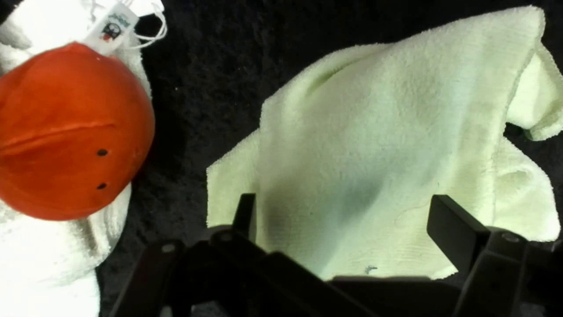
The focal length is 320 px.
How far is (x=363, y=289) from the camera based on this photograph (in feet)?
0.300

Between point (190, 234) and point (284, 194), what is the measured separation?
0.329ft

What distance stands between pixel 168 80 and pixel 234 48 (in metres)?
0.048

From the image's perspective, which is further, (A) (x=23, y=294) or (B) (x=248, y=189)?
(A) (x=23, y=294)

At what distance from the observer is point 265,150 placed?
6.94 inches

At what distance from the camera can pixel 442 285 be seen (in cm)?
9.4

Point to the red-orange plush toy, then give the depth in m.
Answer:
(71,132), 0.128 m

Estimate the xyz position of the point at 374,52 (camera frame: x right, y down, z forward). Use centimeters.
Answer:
(5.2, -6.1, 18.3)

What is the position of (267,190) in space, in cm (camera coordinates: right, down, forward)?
(-0.8, 1.6, 17.1)

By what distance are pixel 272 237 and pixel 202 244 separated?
0.180ft

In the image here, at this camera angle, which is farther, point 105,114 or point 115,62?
point 115,62

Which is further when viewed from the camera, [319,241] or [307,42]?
[307,42]

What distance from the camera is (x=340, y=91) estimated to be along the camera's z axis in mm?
171

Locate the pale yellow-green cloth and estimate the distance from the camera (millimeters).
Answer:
(387, 110), 167 millimeters

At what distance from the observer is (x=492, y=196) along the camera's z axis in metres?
0.195

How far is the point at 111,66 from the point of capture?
0.149 meters

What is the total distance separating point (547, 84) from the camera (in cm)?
20.0

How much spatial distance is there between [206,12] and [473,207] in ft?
0.655

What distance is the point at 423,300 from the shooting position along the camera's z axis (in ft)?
0.286
